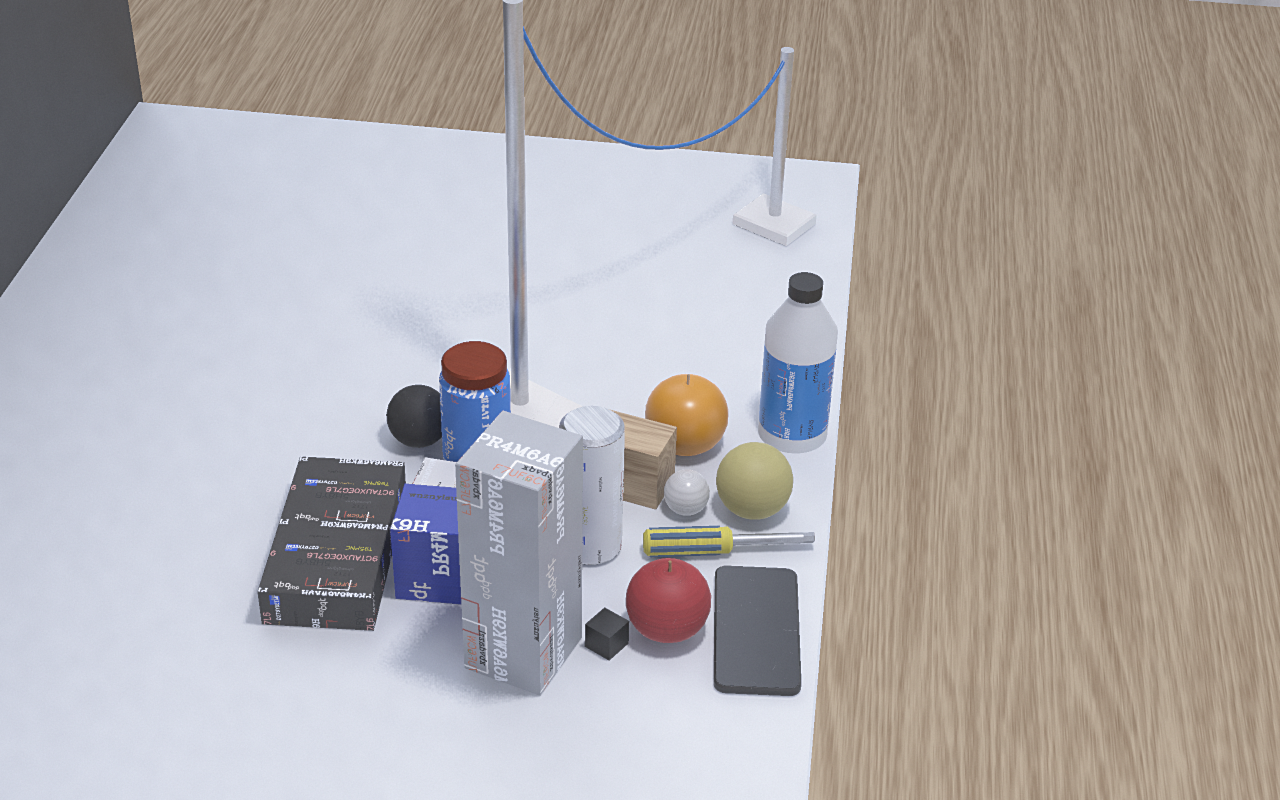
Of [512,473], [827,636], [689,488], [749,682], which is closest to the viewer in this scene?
[512,473]

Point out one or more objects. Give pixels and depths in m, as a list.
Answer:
- bottle (798, 369): 1.681 m
- box (520, 550): 1.408 m

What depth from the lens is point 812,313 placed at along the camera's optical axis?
1665mm

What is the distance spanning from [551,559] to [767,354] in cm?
35.8

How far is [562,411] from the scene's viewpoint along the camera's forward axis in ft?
5.758

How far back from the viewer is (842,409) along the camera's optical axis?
3.227 meters

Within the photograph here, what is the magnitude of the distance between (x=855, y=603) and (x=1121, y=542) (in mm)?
450

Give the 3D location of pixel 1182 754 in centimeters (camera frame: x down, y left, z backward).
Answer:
(48.5, -74.2, -262.6)

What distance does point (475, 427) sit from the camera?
65.32 inches

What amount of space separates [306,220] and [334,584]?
61.3 centimetres

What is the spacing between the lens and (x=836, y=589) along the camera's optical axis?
2.874 metres

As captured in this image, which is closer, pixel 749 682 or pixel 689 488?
pixel 749 682

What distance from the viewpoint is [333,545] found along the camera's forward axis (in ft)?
5.146

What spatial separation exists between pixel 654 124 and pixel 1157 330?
1.144 m

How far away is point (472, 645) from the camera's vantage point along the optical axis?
4.897ft

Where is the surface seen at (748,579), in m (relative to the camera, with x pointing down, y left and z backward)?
(0.149, -0.090, -1.591)

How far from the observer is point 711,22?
4.368 m

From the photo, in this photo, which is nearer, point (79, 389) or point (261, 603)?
point (261, 603)
